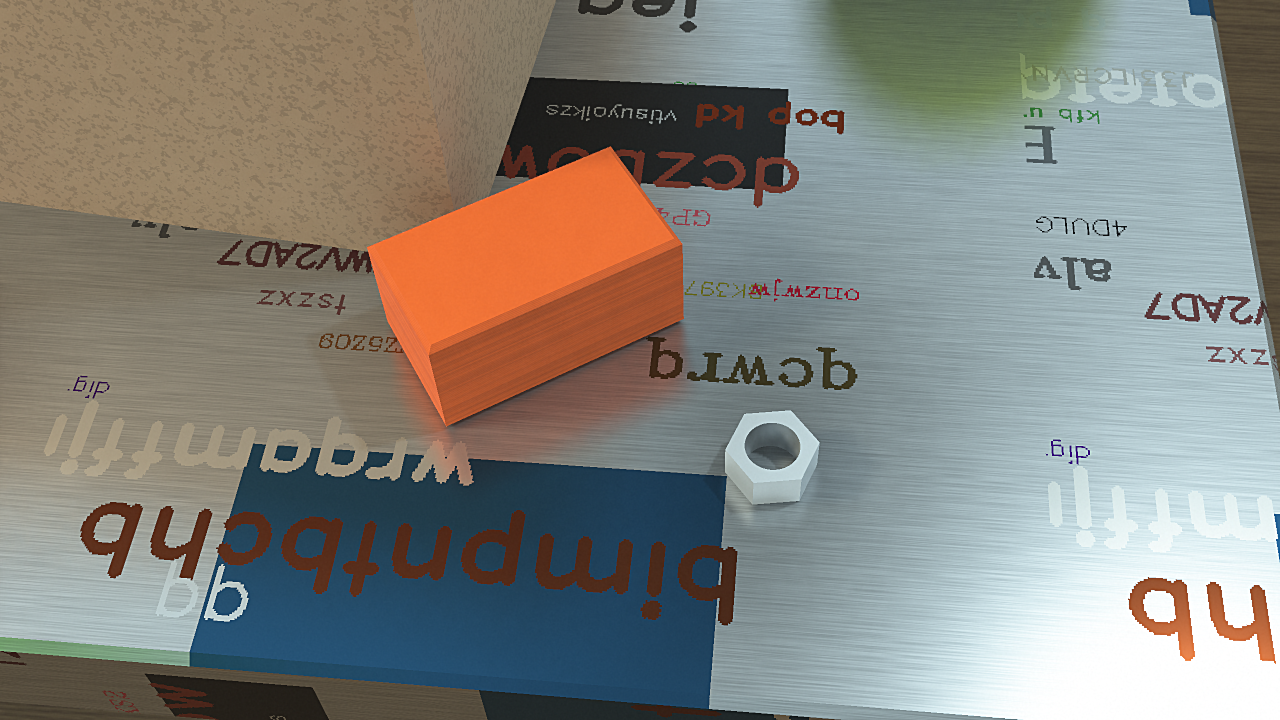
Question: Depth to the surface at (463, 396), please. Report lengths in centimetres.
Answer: 30.5

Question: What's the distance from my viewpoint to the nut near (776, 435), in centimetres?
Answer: 30.2

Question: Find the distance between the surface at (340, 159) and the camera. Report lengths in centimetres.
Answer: 31.5

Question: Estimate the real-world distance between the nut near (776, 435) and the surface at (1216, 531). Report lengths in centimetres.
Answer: 8.6

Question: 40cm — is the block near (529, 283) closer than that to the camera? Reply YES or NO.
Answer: YES

